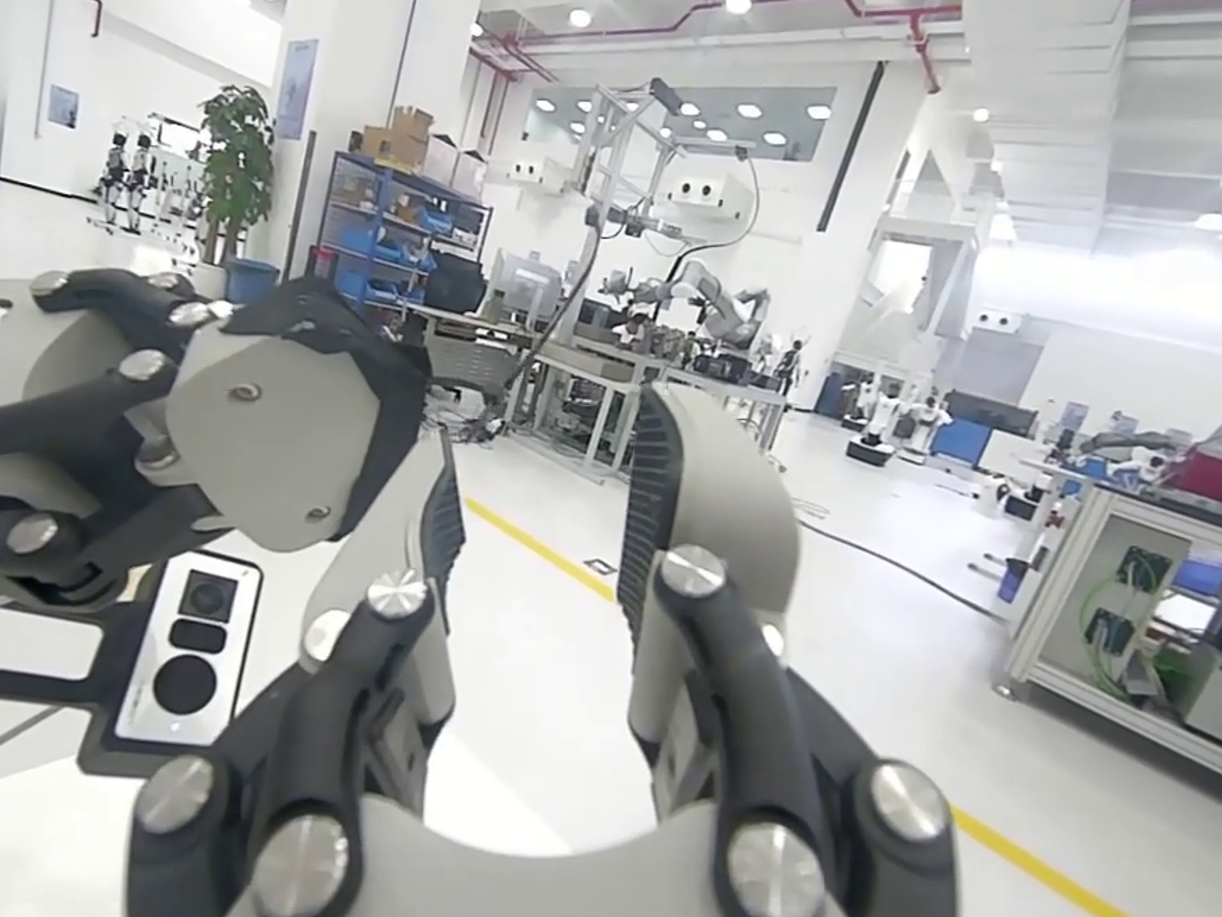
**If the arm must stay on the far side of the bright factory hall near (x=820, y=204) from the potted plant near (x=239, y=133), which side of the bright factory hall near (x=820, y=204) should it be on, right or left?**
right

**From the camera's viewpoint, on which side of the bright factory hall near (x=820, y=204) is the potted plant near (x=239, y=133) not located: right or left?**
right

